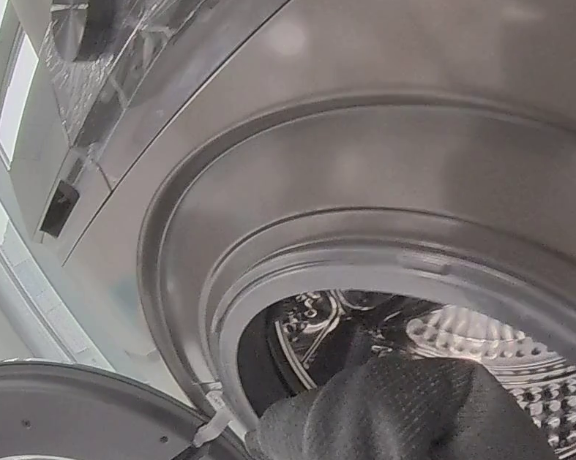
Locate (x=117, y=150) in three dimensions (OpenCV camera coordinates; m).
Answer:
(-0.102, -0.047, 0.219)

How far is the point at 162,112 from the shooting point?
18.3 centimetres

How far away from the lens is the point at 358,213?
0.165 metres

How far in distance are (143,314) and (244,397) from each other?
0.362 ft

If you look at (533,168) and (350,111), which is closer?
(533,168)

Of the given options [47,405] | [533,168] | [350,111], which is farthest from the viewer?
[47,405]

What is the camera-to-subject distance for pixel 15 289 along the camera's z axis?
3052mm

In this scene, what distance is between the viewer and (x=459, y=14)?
0.097m

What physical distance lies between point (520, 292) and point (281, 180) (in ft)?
0.380

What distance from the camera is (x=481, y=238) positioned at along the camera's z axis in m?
0.137

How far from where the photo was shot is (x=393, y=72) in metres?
0.118

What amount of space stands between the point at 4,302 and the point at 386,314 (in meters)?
3.722

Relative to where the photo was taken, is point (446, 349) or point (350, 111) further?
point (446, 349)

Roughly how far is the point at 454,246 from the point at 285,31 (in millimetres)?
106

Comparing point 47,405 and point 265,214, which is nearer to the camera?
point 265,214

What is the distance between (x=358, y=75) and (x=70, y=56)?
151mm

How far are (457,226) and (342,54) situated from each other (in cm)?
7.9

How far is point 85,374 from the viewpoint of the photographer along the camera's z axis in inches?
12.55

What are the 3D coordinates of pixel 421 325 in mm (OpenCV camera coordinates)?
(202, 146, 545)

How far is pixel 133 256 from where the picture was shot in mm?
275

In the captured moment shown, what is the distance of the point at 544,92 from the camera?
0.309 ft

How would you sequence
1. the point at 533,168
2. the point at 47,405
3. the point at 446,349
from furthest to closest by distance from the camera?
the point at 446,349 → the point at 47,405 → the point at 533,168

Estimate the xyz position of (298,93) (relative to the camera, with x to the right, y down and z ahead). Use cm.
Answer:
(0.3, -5.2, 14.1)
